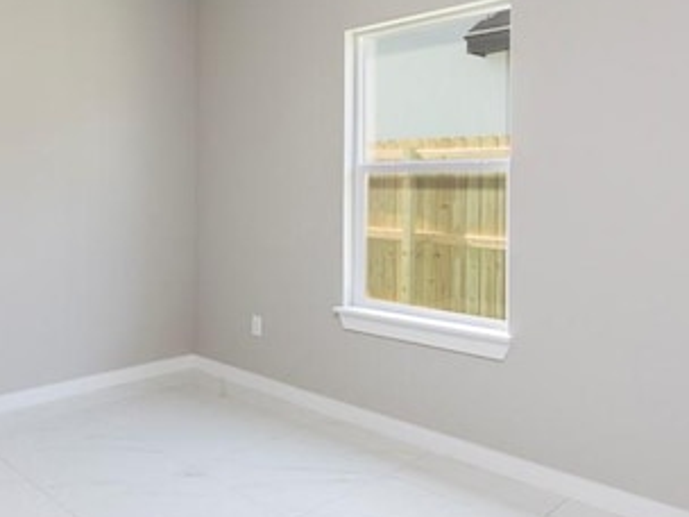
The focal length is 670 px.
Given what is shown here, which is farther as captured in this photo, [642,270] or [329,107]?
[329,107]

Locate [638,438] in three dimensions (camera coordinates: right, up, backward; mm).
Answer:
(977, -608, -2617)

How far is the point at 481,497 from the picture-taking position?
274cm

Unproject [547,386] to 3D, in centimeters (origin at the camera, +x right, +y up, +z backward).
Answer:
(74, -47, -279)

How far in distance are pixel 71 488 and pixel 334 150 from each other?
77.8 inches

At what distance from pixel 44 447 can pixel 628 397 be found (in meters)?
2.35

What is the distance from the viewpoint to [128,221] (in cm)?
376

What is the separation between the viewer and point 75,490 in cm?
250

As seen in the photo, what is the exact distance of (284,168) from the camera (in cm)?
364

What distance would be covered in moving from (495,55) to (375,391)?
1.62 metres

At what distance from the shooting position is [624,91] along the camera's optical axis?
2.54 metres

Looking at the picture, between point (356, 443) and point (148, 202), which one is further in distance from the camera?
point (148, 202)

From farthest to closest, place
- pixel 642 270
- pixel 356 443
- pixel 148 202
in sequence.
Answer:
pixel 148 202, pixel 356 443, pixel 642 270

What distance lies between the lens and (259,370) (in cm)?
384

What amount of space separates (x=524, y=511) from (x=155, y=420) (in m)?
1.72

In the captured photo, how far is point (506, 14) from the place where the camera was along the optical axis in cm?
287

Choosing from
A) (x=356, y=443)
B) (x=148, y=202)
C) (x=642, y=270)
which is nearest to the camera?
(x=642, y=270)

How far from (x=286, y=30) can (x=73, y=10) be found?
118 cm

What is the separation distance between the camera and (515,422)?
9.47ft

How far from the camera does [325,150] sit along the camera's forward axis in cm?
346

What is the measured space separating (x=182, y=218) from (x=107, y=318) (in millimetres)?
783

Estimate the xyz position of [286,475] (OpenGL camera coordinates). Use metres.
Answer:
(-0.26, -0.88, -2.83)

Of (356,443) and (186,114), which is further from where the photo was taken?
(186,114)
